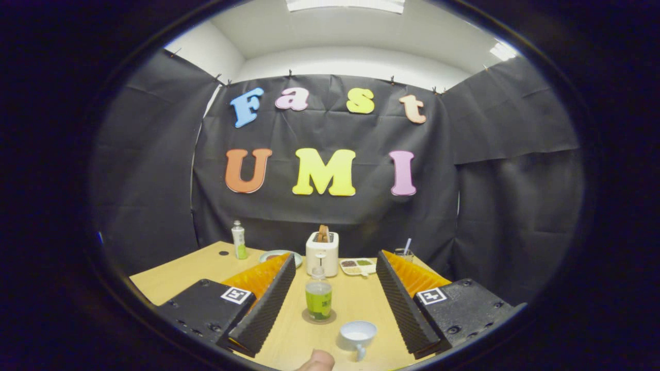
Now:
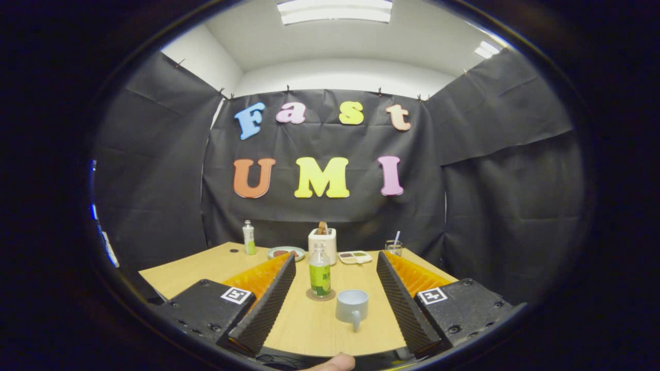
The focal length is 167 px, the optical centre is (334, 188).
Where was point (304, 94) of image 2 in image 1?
[308, 79]
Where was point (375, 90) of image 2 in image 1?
[387, 78]
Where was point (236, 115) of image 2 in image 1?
[232, 102]
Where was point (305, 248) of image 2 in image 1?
[303, 254]
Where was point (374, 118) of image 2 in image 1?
[386, 108]
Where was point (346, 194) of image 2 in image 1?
[352, 191]
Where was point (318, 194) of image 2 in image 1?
[320, 190]
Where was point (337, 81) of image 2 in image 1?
[346, 67]
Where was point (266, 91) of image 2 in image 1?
[266, 77]
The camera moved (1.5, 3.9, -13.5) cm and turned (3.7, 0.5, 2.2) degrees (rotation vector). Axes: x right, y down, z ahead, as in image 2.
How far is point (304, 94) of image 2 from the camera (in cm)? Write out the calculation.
In image 1: (308, 79)
Lens distortion: too large to triangulate
Depth ≈ 117.0 cm
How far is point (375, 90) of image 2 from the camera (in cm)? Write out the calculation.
In image 1: (387, 78)
Lens distortion: too large to triangulate
Depth ≈ 120.7 cm
